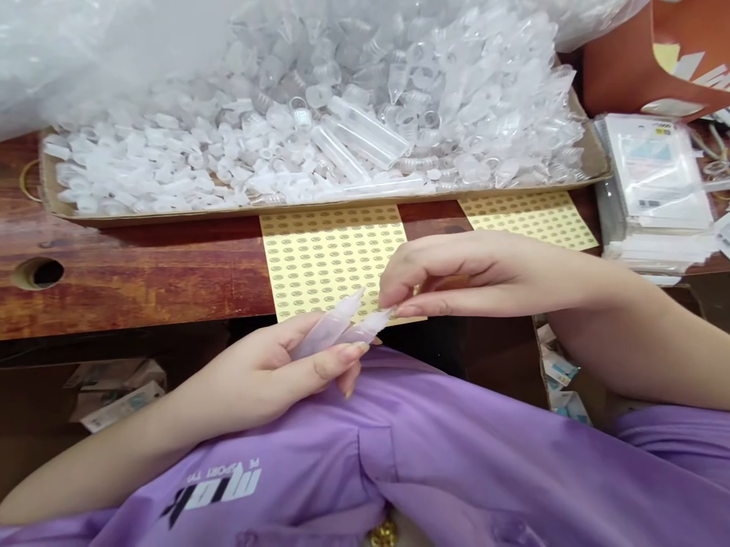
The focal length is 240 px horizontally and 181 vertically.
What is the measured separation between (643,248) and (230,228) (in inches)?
14.75

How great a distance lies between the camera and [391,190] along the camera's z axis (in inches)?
8.50

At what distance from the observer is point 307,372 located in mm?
124

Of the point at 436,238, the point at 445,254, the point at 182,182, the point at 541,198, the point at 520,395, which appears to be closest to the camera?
the point at 445,254

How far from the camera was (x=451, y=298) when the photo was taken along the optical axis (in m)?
0.134

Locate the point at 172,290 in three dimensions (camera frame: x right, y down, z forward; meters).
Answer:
(-0.150, 0.017, 0.178)

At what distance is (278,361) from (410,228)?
0.182 meters

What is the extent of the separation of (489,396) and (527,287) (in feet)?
0.484

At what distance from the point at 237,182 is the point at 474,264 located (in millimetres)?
195

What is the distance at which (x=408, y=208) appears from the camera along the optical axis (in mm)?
237

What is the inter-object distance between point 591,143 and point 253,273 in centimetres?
37.2

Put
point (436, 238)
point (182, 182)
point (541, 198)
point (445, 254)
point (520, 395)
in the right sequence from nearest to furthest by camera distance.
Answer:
point (445, 254)
point (436, 238)
point (182, 182)
point (541, 198)
point (520, 395)

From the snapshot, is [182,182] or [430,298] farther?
[182,182]

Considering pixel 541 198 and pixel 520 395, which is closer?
pixel 541 198

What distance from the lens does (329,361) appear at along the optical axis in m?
0.130

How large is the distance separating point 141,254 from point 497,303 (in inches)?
9.90

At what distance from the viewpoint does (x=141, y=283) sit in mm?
174

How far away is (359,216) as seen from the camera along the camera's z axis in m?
0.223

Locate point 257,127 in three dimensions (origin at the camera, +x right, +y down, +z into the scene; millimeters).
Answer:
(-85, -152, 189)

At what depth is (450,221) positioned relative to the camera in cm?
24.3

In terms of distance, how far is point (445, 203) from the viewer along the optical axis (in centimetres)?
24.7

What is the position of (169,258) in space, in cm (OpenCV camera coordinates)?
(-15.6, -1.6, 18.3)

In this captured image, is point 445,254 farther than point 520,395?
No
